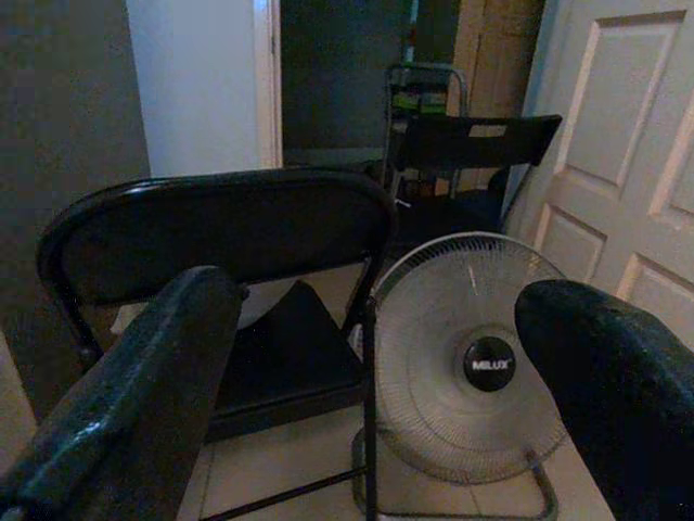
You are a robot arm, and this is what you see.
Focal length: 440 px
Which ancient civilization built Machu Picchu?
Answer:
The Inca
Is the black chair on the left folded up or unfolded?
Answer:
The black chair on the left is unfolded.
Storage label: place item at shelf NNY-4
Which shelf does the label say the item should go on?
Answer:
The label says it should go on shelf NNY-4.
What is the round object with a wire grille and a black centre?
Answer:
It is an electric fan.
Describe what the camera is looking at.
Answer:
The view shows a dim room with a tiled floor, where black chairs stand near a round metal appliance and a white panelled door. A doorway at the back leads into a darker area. Two dark gripper fingers reach in from the lower left and right edges.
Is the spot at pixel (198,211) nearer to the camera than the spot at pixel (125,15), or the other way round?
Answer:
spot at pixel (198,211)
